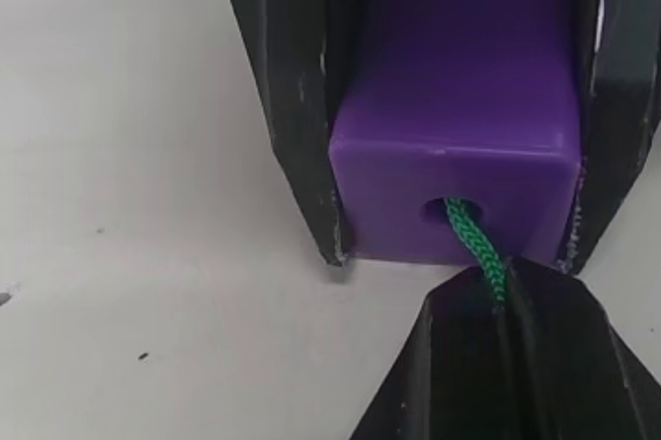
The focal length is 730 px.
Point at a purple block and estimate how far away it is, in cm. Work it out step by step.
Position in the image: (459, 104)
Edge pixels: (339, 116), (578, 126)
Apparent size = √((578 - 339)² + (126 - 116)²) = 239 px
True size ≈ 2.9 cm
Depth = focal length × true size / apparent size = 730 × 2.9 / 239 = 8.9 cm
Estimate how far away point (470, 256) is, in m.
0.104
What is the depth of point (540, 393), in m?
0.065
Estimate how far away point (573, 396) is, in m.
0.065
